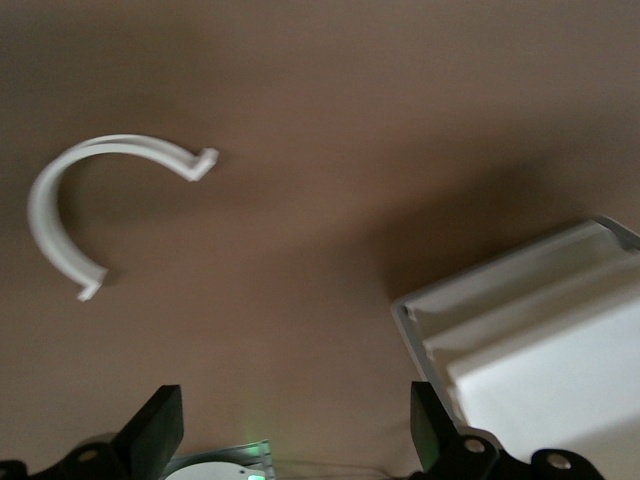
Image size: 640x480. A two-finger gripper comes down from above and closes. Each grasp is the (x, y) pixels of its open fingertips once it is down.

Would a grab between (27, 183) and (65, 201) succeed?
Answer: Yes

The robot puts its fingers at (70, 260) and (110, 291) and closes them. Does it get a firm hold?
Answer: No

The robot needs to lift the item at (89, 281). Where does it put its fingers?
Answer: [[38, 153], [77, 178]]

